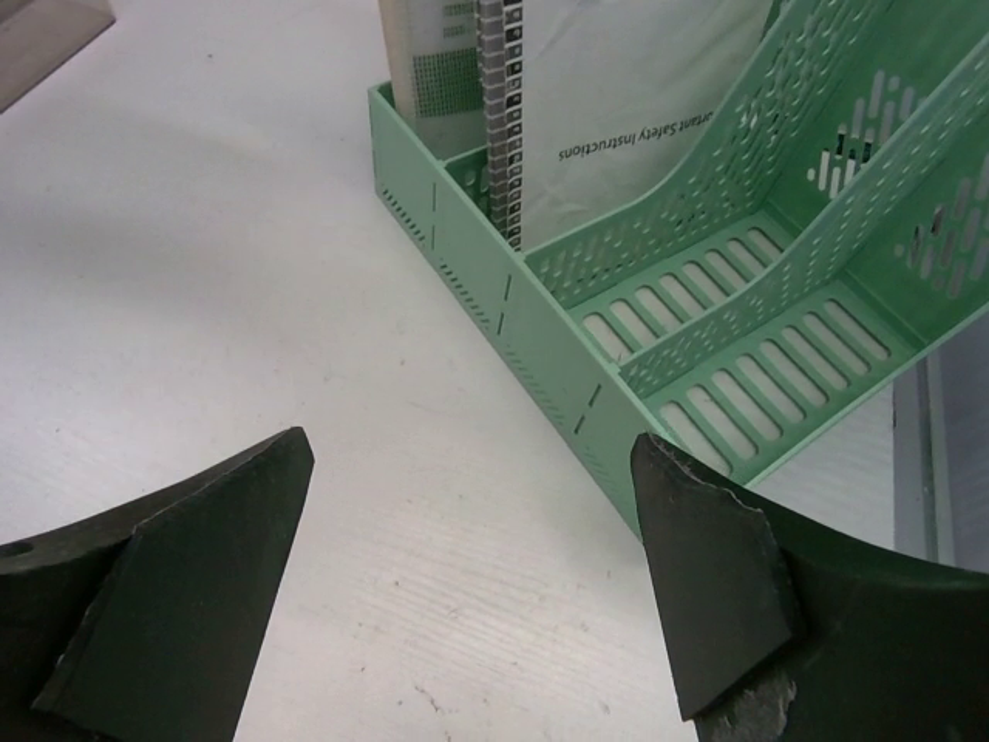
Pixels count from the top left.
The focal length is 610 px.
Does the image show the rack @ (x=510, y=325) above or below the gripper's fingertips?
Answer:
The rack @ (x=510, y=325) appears above the gripper's fingertips in the image.
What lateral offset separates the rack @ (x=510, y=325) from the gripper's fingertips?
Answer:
It's 0.6 inches right.
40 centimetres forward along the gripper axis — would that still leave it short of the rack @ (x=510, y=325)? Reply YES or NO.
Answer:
NO.
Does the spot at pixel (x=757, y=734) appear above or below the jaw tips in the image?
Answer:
The spot at pixel (x=757, y=734) appears below the jaw tips in the image.
